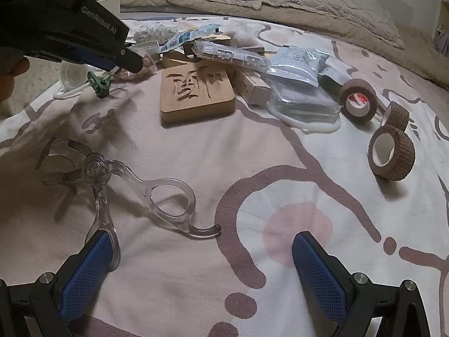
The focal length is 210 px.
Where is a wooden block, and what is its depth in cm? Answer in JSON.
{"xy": [195, 94], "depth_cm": 16.9}
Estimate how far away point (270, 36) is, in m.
0.354
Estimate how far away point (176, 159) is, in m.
0.138
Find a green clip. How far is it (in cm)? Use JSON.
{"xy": [100, 84], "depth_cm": 19.5}
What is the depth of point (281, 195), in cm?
12.0
